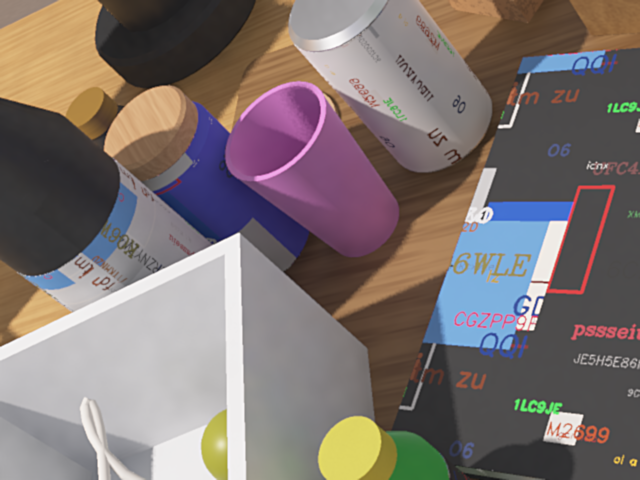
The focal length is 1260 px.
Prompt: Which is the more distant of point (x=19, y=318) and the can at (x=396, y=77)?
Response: That would be point (x=19, y=318).

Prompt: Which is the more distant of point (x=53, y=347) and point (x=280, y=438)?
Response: That would be point (x=53, y=347).

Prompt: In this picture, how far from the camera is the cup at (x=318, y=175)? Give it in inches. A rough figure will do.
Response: Depth: 26 inches.

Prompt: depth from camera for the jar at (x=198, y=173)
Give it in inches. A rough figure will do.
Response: The depth is 27 inches.

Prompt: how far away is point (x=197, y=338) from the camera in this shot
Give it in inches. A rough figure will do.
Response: 26 inches from the camera.

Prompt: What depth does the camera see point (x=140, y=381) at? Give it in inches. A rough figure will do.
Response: That's 27 inches.

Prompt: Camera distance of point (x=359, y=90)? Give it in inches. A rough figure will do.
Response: Roughly 27 inches from the viewpoint.

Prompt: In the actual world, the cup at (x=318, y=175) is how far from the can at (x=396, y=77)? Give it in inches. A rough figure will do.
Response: Close to 3 inches.

